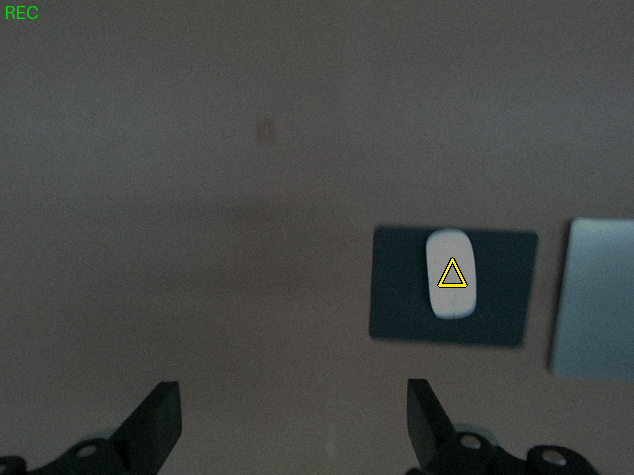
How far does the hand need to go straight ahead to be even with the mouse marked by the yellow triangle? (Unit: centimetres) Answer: 32.6
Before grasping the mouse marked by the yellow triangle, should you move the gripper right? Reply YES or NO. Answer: YES
